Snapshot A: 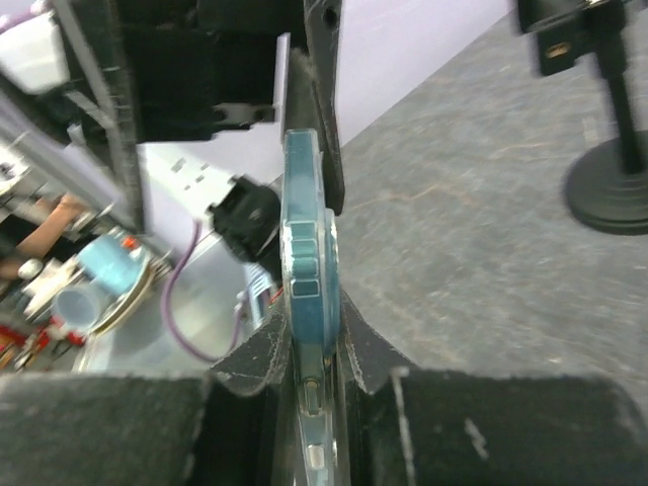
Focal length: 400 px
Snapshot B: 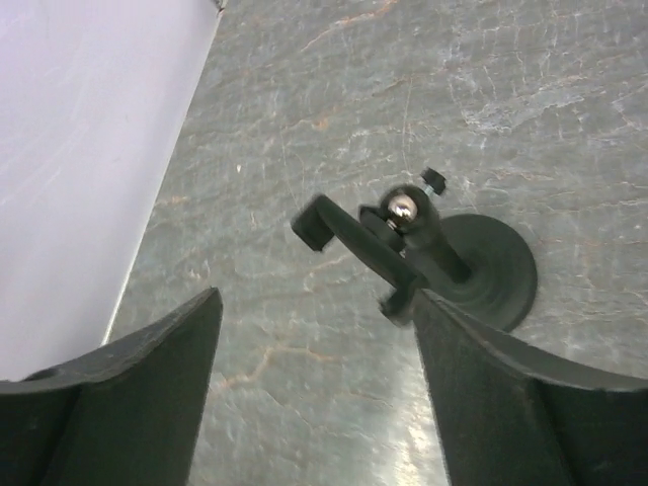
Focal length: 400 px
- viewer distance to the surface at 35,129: 50.4 centimeters
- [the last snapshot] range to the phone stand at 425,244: 21.9 centimeters
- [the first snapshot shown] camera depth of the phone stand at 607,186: 33.6 centimeters
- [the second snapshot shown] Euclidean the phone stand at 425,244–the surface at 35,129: 53.3 centimeters
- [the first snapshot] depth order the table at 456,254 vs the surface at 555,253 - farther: the table at 456,254
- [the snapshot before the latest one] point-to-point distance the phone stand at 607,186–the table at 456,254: 14.3 centimeters
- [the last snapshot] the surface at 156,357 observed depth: 9.2 centimeters
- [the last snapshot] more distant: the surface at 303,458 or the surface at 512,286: the surface at 303,458
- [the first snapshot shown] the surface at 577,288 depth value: 31.6 centimeters
